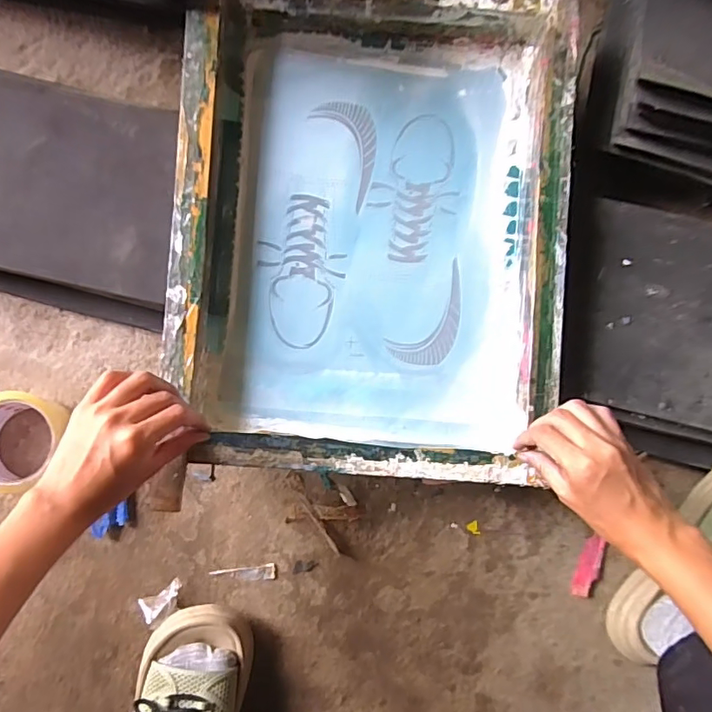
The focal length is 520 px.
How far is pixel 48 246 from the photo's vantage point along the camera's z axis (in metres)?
0.48

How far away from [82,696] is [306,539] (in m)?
0.27

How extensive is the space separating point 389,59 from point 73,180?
328 millimetres

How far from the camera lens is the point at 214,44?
493 millimetres

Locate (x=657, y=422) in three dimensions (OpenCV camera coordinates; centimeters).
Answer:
(29.3, 6.9, 53.1)

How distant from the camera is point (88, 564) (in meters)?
0.48

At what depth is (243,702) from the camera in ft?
1.52

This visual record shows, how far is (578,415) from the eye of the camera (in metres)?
0.42

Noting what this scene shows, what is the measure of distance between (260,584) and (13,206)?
43.6cm

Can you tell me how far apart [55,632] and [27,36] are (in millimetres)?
634

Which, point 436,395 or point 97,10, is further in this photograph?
point 97,10

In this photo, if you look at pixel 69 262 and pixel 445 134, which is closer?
pixel 69 262

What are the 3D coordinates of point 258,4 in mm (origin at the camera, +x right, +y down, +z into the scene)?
(-93, -319, 516)

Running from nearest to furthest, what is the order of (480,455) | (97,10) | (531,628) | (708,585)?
1. (708,585)
2. (480,455)
3. (531,628)
4. (97,10)

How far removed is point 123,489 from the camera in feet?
1.16

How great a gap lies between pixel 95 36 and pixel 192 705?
0.69 metres

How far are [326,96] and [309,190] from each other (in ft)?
0.31

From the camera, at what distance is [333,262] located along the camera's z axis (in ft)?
1.68

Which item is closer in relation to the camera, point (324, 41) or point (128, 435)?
point (128, 435)

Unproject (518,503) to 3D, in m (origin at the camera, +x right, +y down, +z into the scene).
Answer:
(0.171, 0.159, 0.550)

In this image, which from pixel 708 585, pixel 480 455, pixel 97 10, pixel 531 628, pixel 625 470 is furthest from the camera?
pixel 97 10

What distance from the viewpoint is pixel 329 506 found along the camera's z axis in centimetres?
52.2

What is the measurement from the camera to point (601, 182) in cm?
67.9
